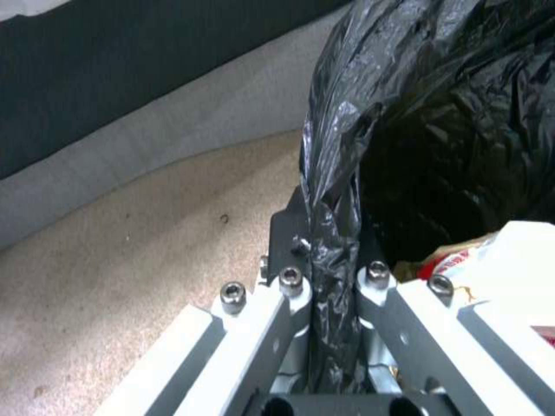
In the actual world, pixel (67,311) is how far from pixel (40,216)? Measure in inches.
Approximately 5.9 inches.
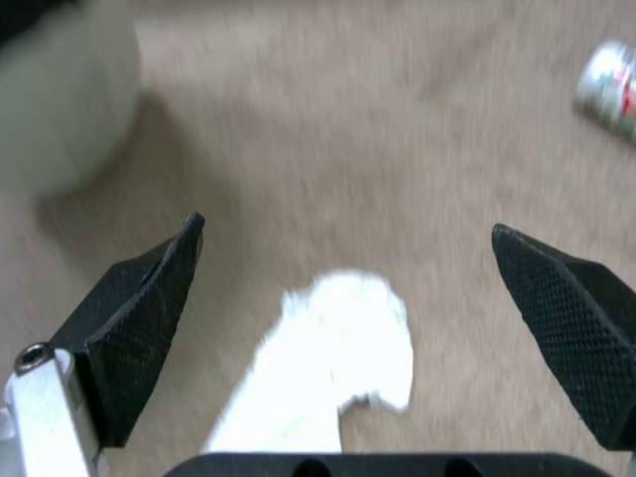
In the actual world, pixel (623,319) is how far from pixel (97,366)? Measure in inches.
Approximately 4.5 inches.
